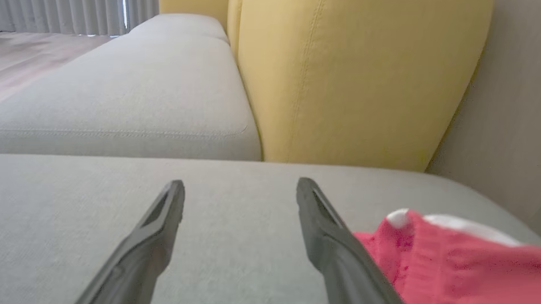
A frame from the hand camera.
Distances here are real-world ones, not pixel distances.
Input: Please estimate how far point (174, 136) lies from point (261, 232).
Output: approximately 32.1 cm
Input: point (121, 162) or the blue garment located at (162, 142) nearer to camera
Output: blue garment not visible
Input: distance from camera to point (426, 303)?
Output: approximately 14.2 cm
